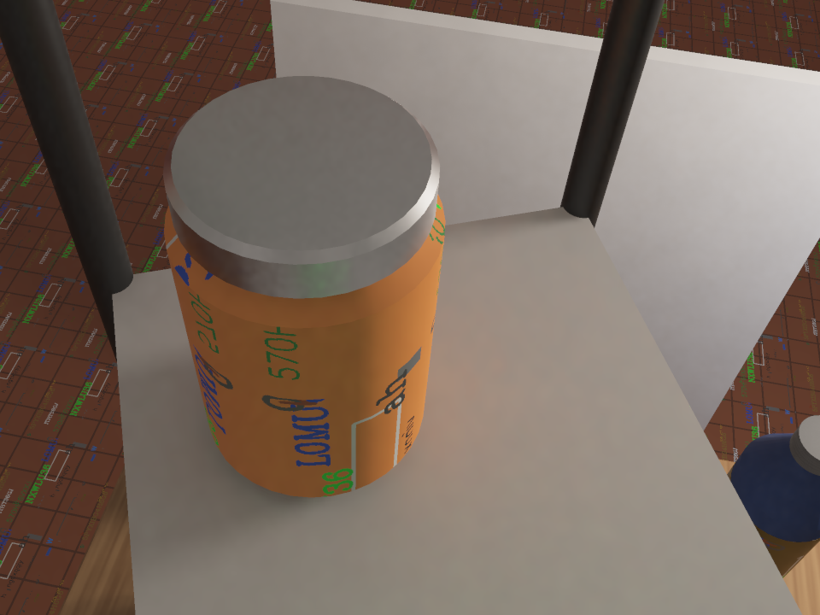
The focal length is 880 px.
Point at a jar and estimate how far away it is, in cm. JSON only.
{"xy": [307, 277], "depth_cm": 18.4}
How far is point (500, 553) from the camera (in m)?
0.255
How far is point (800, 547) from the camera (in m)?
0.500
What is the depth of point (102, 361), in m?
1.566
